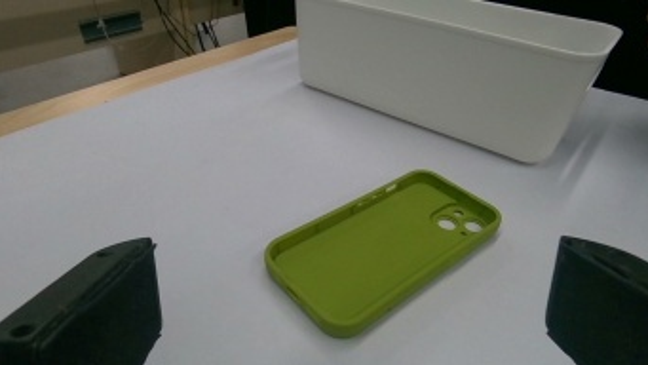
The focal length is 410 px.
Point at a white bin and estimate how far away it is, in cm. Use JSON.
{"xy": [479, 69], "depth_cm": 32.1}
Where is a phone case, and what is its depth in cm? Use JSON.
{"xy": [350, 263], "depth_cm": 25.3}
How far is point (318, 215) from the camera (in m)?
0.288
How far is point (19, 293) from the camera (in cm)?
22.9
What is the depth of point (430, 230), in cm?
27.8
